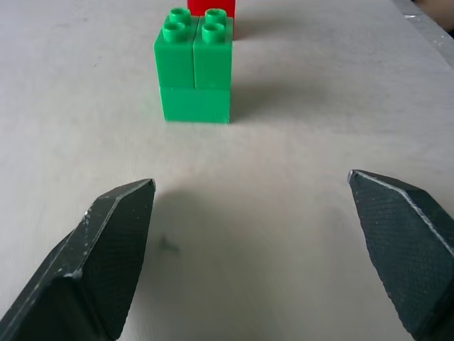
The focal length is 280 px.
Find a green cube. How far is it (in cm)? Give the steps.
Position in the image: (174, 42)
Opposite edges: (154, 46), (192, 49)
Apparent span = √((192 - 154)² + (49 - 46)²) = 38 px
True span ≈ 1.5 cm
Distance from the camera = focal length · true span / apparent span = 280 · 1.5 / 38 = 11.1 cm
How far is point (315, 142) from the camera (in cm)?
12.8
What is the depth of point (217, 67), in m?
0.12
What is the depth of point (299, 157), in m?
0.12
